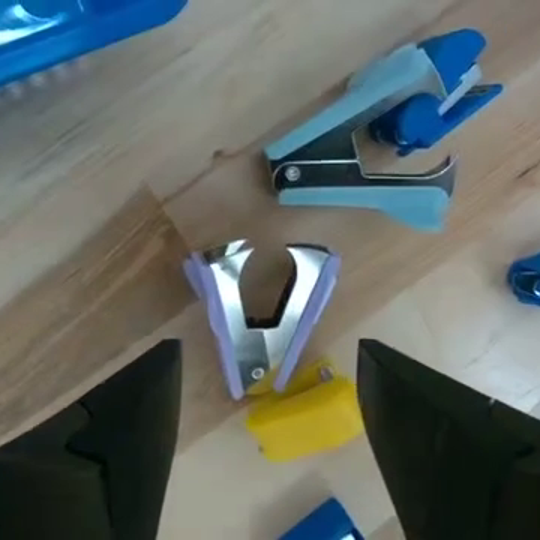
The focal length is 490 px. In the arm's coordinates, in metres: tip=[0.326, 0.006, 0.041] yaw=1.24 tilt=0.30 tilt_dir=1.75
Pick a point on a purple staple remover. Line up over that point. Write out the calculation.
Purple staple remover: pixel (260, 344)
Where the gripper would land: (232, 317)
Error right in the picture ≈ 0.010 m
Error up in the picture ≈ -0.010 m
Picture right, in the arm's axes = (cos(yaw), sin(yaw)) = (cos(1.24), sin(1.24)) = (0.325, 0.946)
Picture up, in the arm's axes = (-sin(yaw), cos(yaw)) = (-0.946, 0.325)
Move = error right × picture right + error up × picture up = 0.010 × (0.325, 0.946) + (-0.010) × (-0.946, 0.325) = (0.013, 0.006) m
Goal = tip + move = (0.326, 0.006) + (0.013, 0.006) = (0.339, 0.012) m
Distance to move = √(0.013² + 0.006²) = 0.014 m
Lined up to begin with (within 0.02 m)? 0.014 < 0.02, so yes
